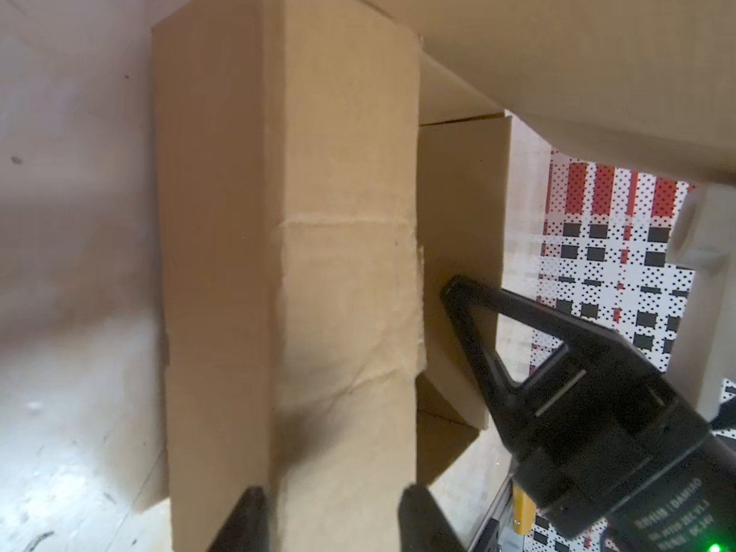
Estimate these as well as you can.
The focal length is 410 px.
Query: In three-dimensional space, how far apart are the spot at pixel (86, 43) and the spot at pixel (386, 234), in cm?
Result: 9.1 cm
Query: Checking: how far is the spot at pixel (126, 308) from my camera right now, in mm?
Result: 119 mm
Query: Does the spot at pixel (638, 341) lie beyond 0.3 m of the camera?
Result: Yes
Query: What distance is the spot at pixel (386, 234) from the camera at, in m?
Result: 0.106 m
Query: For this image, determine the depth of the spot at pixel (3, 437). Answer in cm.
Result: 9.7 cm
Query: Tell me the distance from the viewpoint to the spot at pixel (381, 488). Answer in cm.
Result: 11.3 cm
